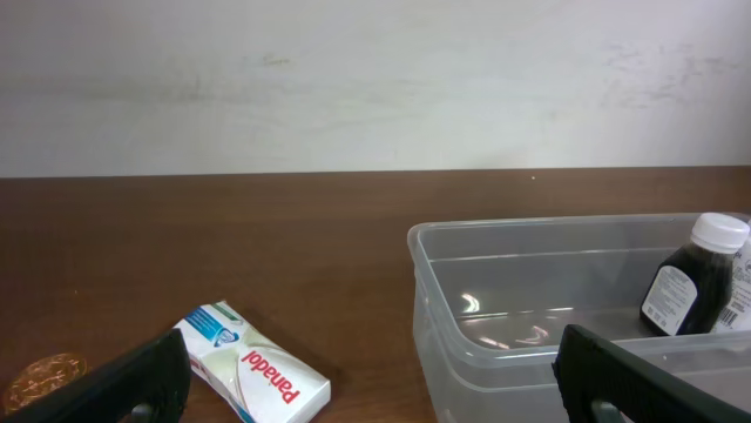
Q: Is the gripper currently to the right of the white bottle at (729,319), so that it must move left? Answer yes or no.
A: no
Q: Which side would I find the dark bottle at (687,299) on relative to my fingers, left or right?
A: right
Q: Is the container at (522,276) rightward of where the gripper currently is? Answer yes or no.
A: yes
Q: How much reach is still needed along the approach axis to get level with the dark bottle at (687,299)?
A: approx. 6.7 inches
